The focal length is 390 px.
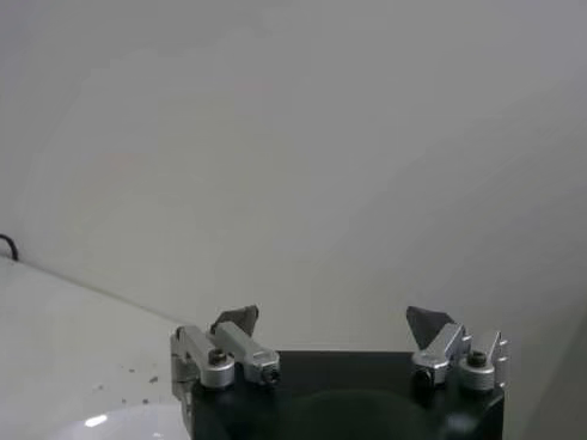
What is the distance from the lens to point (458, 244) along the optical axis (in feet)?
1.790

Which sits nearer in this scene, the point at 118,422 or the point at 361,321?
the point at 118,422

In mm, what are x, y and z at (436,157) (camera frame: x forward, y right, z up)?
(531, 199, 87)

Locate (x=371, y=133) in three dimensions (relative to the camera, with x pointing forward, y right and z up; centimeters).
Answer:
(54.0, 10.9, 12.0)

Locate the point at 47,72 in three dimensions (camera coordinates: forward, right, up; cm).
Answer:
(60.1, -36.6, 22.0)

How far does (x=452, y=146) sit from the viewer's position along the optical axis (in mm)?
526

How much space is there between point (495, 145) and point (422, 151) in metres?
0.098

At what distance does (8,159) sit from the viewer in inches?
24.53

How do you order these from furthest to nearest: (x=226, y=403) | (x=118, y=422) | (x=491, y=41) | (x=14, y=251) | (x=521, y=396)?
(x=14, y=251) → (x=521, y=396) → (x=491, y=41) → (x=118, y=422) → (x=226, y=403)

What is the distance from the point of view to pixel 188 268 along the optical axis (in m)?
0.606

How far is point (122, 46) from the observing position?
58.0 cm

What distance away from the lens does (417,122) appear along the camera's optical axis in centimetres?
52.9

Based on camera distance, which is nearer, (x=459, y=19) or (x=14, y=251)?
(x=459, y=19)

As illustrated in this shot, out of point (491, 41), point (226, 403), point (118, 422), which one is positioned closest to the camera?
point (226, 403)

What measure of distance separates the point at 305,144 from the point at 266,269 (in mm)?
194

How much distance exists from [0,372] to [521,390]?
66.7 cm

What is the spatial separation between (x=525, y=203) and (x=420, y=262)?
6.50 inches

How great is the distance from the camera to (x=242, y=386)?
0.142 metres

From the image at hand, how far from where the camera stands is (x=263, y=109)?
0.559 metres

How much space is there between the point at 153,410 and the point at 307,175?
0.343 m

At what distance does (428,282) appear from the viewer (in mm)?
560

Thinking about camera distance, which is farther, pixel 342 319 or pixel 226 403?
pixel 342 319

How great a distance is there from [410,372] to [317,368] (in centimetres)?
3.7
